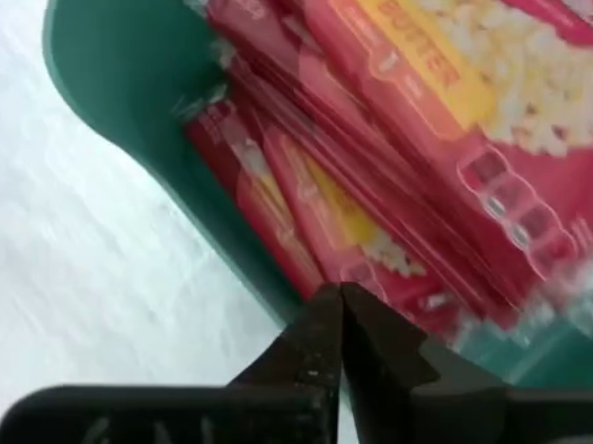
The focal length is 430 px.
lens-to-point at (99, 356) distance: 23.3 cm.
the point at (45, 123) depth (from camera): 25.3 cm.
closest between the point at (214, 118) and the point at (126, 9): The point at (126, 9).
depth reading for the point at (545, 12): 11.7 cm.
